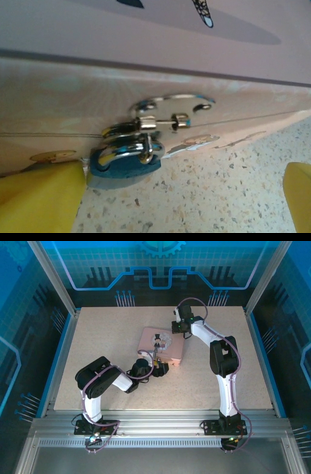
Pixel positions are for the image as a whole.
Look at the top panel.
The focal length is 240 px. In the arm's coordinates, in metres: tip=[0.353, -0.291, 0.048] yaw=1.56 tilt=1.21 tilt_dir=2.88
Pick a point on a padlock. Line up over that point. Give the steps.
Padlock: at (122, 163)
Where the gripper would land: (142, 193)
Offset right in the picture ≈ -0.026 m
Offset up in the picture ≈ -0.002 m
Picture right, in the arm's axes = (cos(yaw), sin(yaw)) = (cos(1.56), sin(1.56)) = (0.011, 1.000)
Picture up, in the arm's axes = (-sin(yaw), cos(yaw)) = (-1.000, 0.011)
Move = offset right * picture right + offset up * picture up = -0.026 * (0.011, 1.000) + (-0.002) * (-1.000, 0.011) = (0.002, -0.026) m
Target = tip + move = (0.353, -0.291) + (0.002, -0.026) = (0.355, -0.317) m
Distance to move = sqrt(0.002^2 + (-0.026)^2) = 0.026 m
Lined up to begin with (within 0.02 m)? 0.026 >= 0.02, so no
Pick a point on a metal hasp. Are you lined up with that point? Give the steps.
Metal hasp: at (167, 118)
Where the gripper would land: (142, 193)
Offset right in the picture ≈ -0.021 m, ignoring height (the point only appears right of the landing spot because of the viewpoint)
Offset up in the picture ≈ 0.007 m
Picture right, in the arm's axes = (cos(yaw), sin(yaw)) = (cos(1.56), sin(1.56)) = (0.011, 1.000)
Picture up, in the arm's axes = (-sin(yaw), cos(yaw)) = (-1.000, 0.011)
Move = offset right * picture right + offset up * picture up = -0.021 * (0.011, 1.000) + 0.007 * (-1.000, 0.011) = (-0.007, -0.021) m
Target = tip + move = (0.353, -0.291) + (-0.007, -0.021) = (0.346, -0.312) m
Distance to move = sqrt((-0.007)^2 + (-0.021)^2) = 0.022 m
Lined up (within 0.02 m)? 0.022 >= 0.02, so no
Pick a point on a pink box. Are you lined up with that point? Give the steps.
Pink box: at (167, 22)
Where the gripper would land: (142, 193)
Offset right in the picture ≈ -0.032 m, ignoring height (the point only appears right of the landing spot because of the viewpoint)
Offset up in the picture ≈ 0.028 m
Picture right, in the arm's axes = (cos(yaw), sin(yaw)) = (cos(1.56), sin(1.56)) = (0.011, 1.000)
Picture up, in the arm's axes = (-sin(yaw), cos(yaw)) = (-1.000, 0.011)
Move = offset right * picture right + offset up * picture up = -0.032 * (0.011, 1.000) + 0.028 * (-1.000, 0.011) = (-0.028, -0.032) m
Target = tip + move = (0.353, -0.291) + (-0.028, -0.032) = (0.325, -0.323) m
Distance to move = sqrt((-0.028)^2 + (-0.032)^2) = 0.043 m
Lined up (within 0.02 m)? 0.043 >= 0.02, so no
